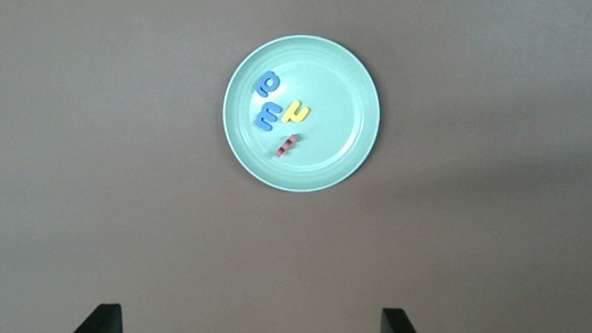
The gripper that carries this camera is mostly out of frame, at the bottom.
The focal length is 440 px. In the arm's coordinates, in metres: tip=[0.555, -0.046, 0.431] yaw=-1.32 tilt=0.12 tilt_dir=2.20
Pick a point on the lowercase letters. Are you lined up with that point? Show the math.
Lowercase letters: at (288, 114)
Spot straight below the gripper: (308, 167)
Offset right in the picture ≈ -0.026 m
Offset up in the picture ≈ 0.070 m
Picture right, in the arm's axes = (cos(yaw), sin(yaw)) = (cos(-1.32), sin(-1.32)) = (0.248, -0.969)
Picture up, in the arm's axes = (-sin(yaw), cos(yaw)) = (0.969, 0.248)
Move = offset right × picture right + offset up × picture up = -0.026 × (0.248, -0.969) + 0.070 × (0.969, 0.248) = (0.061, 0.043) m
New position = tip + move = (0.555, -0.046) + (0.061, 0.043) = (0.616, -0.003) m
Distance to move = √(0.061² + 0.043²) = 0.075 m
Lined up (within 0.02 m)? 0.075 ≥ 0.02, so no
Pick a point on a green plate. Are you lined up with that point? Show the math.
Green plate: at (349, 74)
Spot straight below the gripper: (308, 167)
Offset right in the picture ≈ 0.054 m
Offset up in the picture ≈ 0.120 m
Picture right, in the arm's axes = (cos(yaw), sin(yaw)) = (cos(-1.32), sin(-1.32)) = (0.248, -0.969)
Picture up, in the arm's axes = (-sin(yaw), cos(yaw)) = (0.969, 0.248)
Move = offset right × picture right + offset up × picture up = 0.054 × (0.248, -0.969) + 0.120 × (0.969, 0.248) = (0.130, -0.023) m
New position = tip + move = (0.555, -0.046) + (0.130, -0.023) = (0.685, -0.069) m
Distance to move = √(0.130² + (-0.023)²) = 0.132 m
Lined up (within 0.02 m)? 0.132 ≥ 0.02, so no
